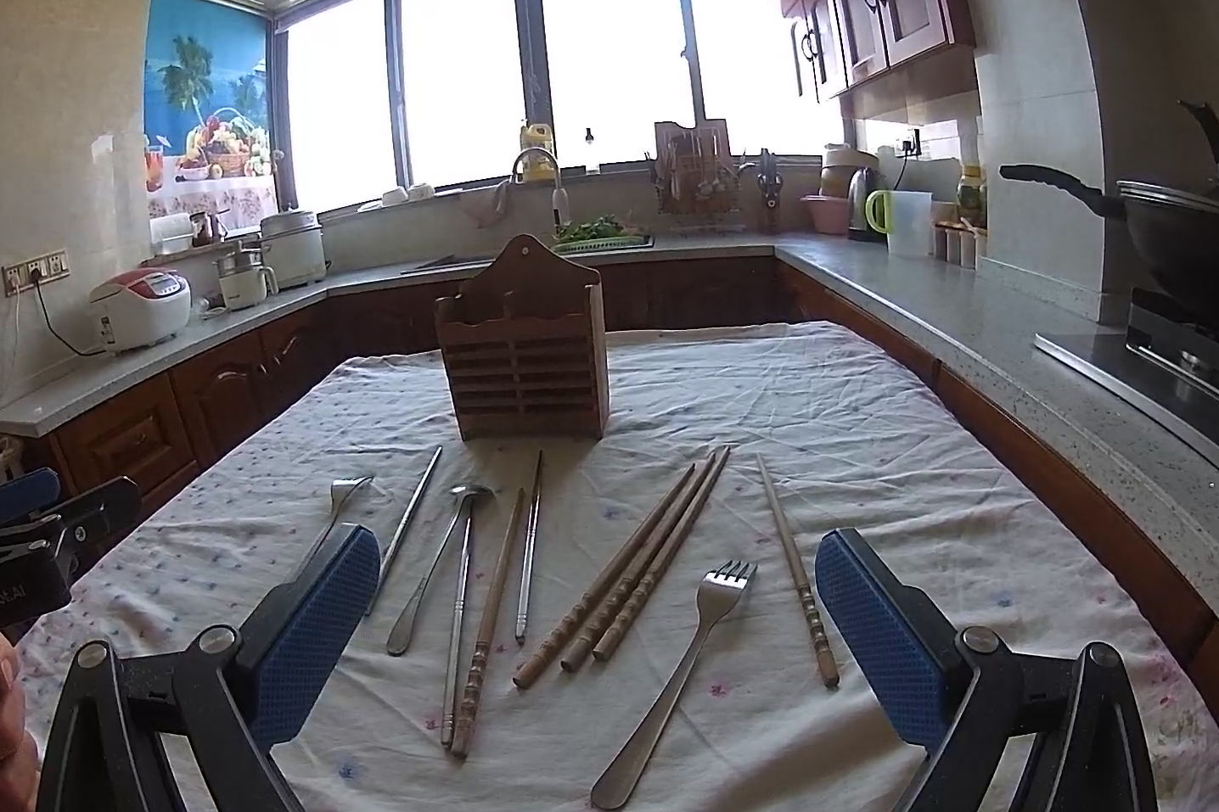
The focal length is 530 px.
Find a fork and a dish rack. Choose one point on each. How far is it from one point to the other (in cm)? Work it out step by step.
Fork: at (722, 585), depth ≈ 25.9 cm
Dish rack: at (520, 336), depth ≈ 45.8 cm
Difference in the image plane ≈ 19.9 cm
Depth difference = 45.8 − 25.9 = 19.9 cm
Straight-line distance = √(difference in the image plane² + depth difference²) = √(19.9² + 19.9²) = 28.1 cm
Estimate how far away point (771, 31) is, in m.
1.77
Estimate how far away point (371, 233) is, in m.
2.08
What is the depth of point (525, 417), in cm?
48.7
